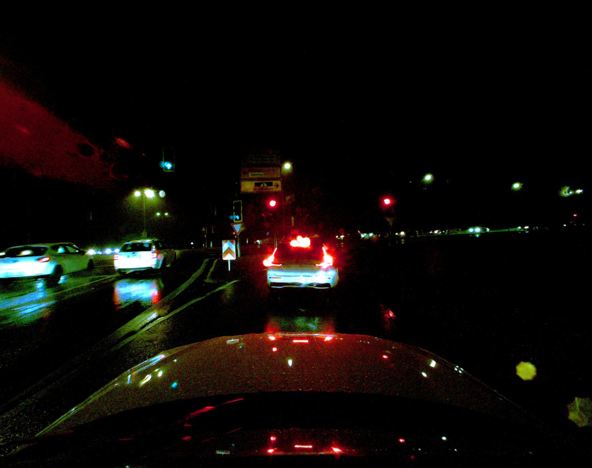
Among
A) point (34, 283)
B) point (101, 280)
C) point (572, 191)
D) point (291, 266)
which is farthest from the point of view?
point (572, 191)

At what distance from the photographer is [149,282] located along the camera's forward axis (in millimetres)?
10001

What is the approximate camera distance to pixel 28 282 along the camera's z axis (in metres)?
6.71

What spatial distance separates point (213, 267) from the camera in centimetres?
1190

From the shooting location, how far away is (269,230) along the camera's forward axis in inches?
2026

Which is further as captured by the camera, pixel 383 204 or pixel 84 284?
pixel 383 204

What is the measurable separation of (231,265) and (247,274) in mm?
2335

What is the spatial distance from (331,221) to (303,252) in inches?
2392

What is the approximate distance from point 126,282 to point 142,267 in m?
0.75

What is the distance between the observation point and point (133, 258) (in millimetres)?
9833

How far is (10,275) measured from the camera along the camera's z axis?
7.97 meters

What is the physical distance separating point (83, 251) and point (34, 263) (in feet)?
7.93

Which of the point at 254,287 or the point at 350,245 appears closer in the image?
the point at 254,287

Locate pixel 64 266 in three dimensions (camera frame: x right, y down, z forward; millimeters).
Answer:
(-8672, 1186, 9506)

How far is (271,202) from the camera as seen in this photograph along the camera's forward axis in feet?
124

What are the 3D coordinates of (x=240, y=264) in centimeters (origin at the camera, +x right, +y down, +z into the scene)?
(-264, 141, 1231)

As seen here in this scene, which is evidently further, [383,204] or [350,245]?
[350,245]

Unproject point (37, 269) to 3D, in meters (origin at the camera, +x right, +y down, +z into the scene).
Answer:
(-8.49, 1.15, 8.32)

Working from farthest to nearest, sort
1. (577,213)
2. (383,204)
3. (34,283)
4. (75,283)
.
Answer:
(577,213) → (383,204) → (75,283) → (34,283)

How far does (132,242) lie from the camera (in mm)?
10246

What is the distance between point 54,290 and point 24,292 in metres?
0.61

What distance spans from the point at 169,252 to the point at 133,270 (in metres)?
2.56

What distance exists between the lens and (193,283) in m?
8.27
